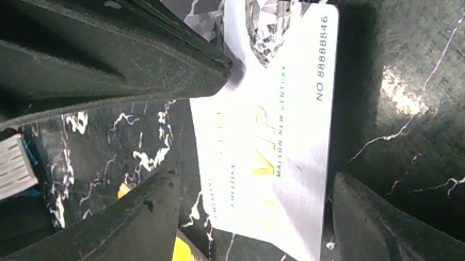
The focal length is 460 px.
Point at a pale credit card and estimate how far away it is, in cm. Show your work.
Position in the image: (261, 123)
Endpoints: (247, 235), (264, 0)
Size in the image = sqrt((264 - 247)^2 + (235 - 0)^2) = 236 px
Real size ≈ 8.9 cm
Distance = focal length * real size / size in the image = 460 * 8.9 / 236 = 17.3 cm
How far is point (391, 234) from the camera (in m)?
0.092
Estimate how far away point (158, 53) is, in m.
0.151
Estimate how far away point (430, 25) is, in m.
0.119
